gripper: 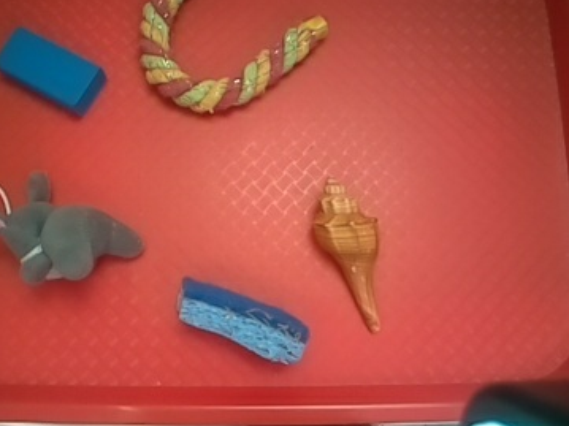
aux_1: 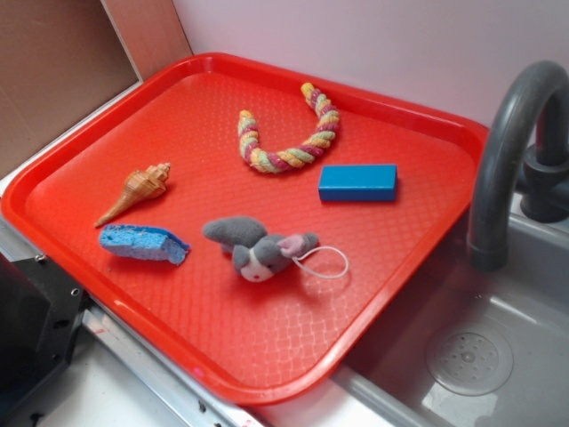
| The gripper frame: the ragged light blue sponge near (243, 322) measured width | 1 inch |
